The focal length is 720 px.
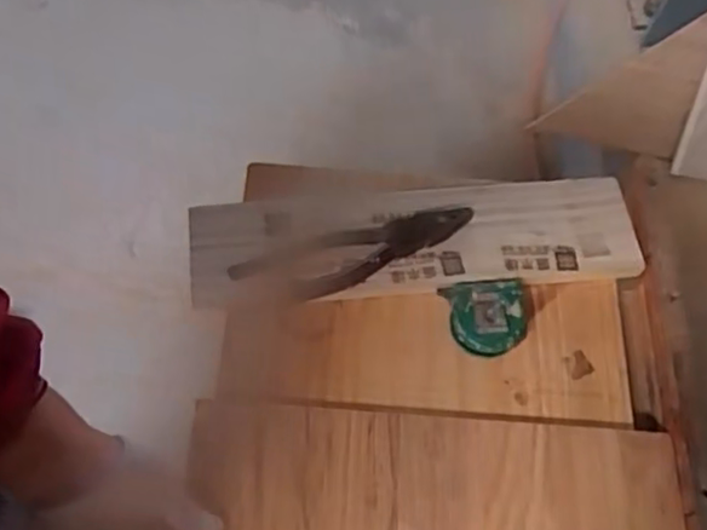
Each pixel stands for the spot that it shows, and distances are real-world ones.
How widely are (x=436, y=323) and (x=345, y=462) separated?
0.445ft

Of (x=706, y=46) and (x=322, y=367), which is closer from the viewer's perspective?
(x=322, y=367)

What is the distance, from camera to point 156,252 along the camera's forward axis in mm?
1470

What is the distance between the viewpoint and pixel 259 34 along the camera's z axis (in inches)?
63.48

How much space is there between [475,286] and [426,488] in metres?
0.161

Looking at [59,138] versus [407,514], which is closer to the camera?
[407,514]

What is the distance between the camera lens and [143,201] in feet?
4.985

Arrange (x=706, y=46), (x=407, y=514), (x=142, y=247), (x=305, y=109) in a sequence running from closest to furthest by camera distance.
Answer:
1. (x=407, y=514)
2. (x=706, y=46)
3. (x=142, y=247)
4. (x=305, y=109)

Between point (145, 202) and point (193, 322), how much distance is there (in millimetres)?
306

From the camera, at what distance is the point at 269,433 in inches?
20.18

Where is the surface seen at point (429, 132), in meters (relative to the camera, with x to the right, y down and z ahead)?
(0.158, -0.278, 1.558)

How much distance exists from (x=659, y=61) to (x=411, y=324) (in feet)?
2.894

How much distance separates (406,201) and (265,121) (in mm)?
1078

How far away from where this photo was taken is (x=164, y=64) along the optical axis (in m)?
1.621

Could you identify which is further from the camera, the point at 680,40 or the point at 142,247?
the point at 142,247

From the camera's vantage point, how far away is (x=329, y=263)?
1.919 ft

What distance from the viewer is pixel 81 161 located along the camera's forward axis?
1.530 metres

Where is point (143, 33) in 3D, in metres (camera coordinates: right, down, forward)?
(-0.469, -0.516, 1.615)

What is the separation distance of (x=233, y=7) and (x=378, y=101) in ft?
1.267

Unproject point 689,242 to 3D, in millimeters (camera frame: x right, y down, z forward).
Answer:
(557, -36, 1247)

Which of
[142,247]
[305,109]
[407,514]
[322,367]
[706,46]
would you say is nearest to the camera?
[407,514]

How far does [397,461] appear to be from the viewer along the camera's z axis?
518mm

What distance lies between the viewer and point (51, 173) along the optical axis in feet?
4.915
